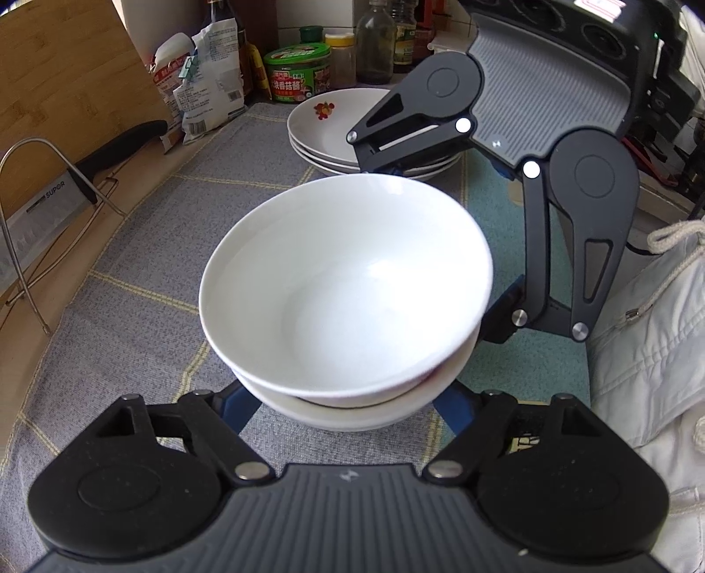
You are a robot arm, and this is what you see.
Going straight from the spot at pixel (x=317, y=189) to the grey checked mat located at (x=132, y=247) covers 0.219m.
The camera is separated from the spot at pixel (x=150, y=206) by 0.294m.
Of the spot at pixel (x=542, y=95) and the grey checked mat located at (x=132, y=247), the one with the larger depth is the grey checked mat located at (x=132, y=247).
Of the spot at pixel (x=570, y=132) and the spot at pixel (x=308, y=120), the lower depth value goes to the spot at pixel (x=570, y=132).
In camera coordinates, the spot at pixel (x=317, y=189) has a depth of 0.149m.
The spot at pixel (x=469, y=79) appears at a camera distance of 0.124m.
